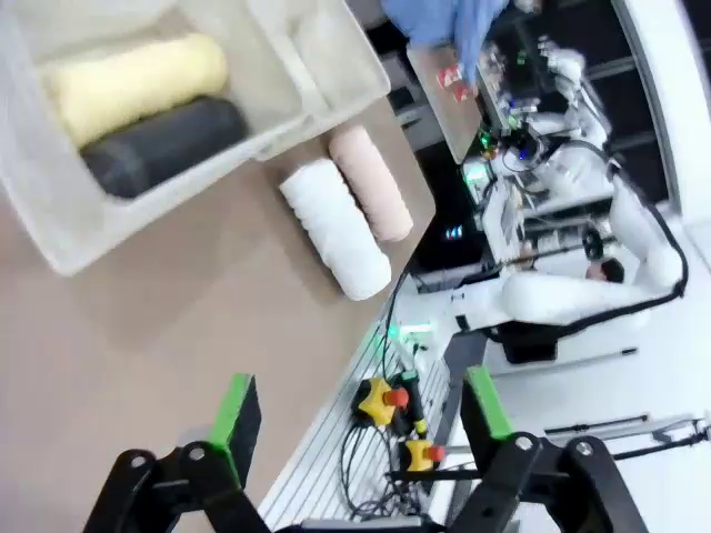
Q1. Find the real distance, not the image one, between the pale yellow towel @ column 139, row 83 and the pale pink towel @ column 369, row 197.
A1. Estimated: 44 cm.

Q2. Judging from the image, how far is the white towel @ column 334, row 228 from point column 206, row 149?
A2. The distance is about 22 cm.

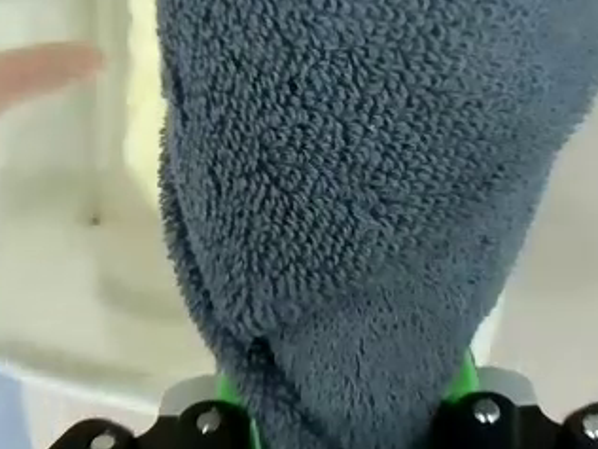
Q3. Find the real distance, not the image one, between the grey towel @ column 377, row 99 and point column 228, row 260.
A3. Estimated: 3 cm.

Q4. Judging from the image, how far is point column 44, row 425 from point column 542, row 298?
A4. The distance is about 37 cm.

